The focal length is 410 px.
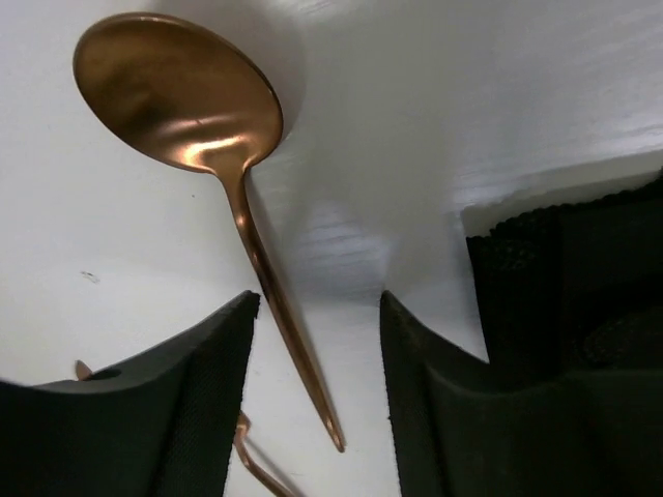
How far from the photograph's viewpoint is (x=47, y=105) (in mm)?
122

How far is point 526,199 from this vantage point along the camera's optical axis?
117 mm

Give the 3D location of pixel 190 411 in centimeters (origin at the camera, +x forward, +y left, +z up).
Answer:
(7.9, 2.8, -3.1)

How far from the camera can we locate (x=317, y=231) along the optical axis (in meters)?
0.135

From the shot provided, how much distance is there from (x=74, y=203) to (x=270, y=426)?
0.145 meters

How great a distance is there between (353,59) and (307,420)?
173 mm

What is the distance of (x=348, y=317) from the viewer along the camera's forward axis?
0.157 meters

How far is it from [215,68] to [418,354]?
0.084m

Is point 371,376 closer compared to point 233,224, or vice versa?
point 233,224

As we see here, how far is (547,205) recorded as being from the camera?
0.382 feet

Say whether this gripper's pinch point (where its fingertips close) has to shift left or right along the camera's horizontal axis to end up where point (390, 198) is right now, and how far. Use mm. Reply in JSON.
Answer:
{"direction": "right", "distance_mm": 24}

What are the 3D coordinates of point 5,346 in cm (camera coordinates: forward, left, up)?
(20.9, 16.9, -4.9)

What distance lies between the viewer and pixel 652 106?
0.097m

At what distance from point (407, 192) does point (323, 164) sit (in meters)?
0.026

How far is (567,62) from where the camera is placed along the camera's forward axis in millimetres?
95

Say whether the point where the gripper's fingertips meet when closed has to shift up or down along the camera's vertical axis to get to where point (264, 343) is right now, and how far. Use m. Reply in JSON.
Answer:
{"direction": "down", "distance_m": 0.022}

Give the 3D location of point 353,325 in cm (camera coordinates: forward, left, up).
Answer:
(16.0, -0.9, -2.9)

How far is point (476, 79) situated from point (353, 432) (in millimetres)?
175

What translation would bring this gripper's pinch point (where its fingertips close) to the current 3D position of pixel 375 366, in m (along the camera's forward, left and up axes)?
(0.024, -0.025, -0.032)

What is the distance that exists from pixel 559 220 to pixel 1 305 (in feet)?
0.766

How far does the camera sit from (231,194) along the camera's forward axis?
0.126 m

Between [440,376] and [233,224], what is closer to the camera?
[440,376]

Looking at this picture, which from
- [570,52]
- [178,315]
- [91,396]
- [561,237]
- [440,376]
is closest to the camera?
[91,396]

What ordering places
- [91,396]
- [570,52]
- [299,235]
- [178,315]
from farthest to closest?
[178,315]
[299,235]
[570,52]
[91,396]

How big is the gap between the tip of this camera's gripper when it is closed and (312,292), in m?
0.003

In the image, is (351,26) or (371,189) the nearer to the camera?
(351,26)

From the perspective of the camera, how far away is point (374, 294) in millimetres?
148
